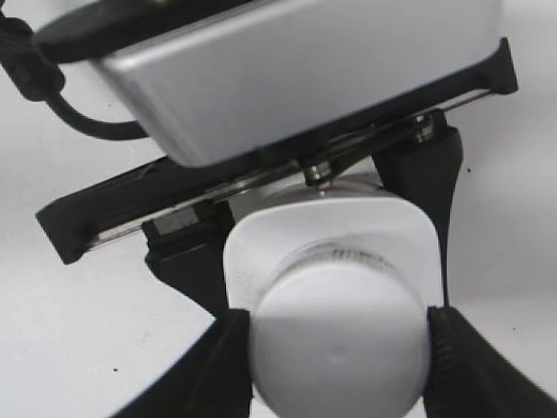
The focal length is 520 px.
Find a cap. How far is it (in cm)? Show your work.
Position in the image: (334, 359)
Endpoints: (251, 343), (427, 343)
Size in the image = 427 - 251 = 176 px
Actual size ≈ 3.7 cm
Distance = focal length · actual size / size in the image = 520 · 3.7 / 176 = 10.9 cm
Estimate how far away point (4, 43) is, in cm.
16.5
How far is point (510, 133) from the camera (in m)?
0.228
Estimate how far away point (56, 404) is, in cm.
24.7
